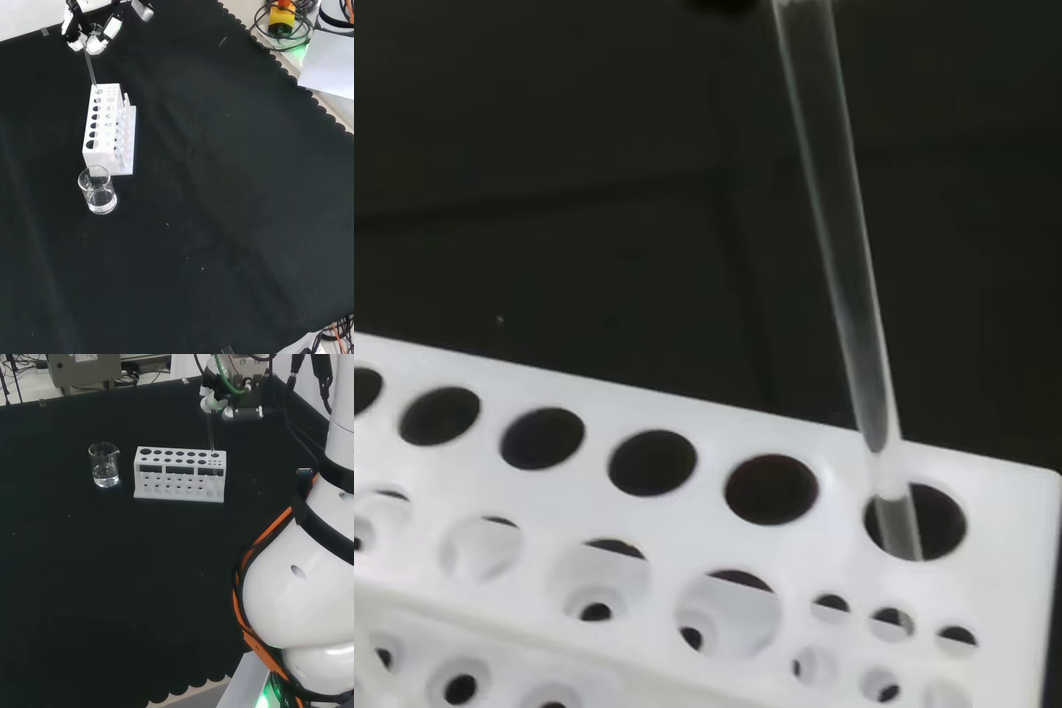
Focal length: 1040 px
[request] What's the camera's distance to the point at column 696, row 196 in centimetres? Answer in a sentence.
[reply] It's 45.6 centimeters away.
[request] how far between the point at column 637, row 283 and the white test tube rack at column 611, row 516
I need it in centimetres. Tell me briefly.
[reply] Just about 19.8 centimeters.
[request] What depth would a depth sensor at the camera report for the point at column 424, row 245 in centimetres? Answer in a sentence.
[reply] I'd say 44.5 centimeters.
[request] please estimate depth for the white test tube rack at column 611, row 516
I need it in centimetres. Tell me briefly.
[reply] 23.3 centimeters, roughly.
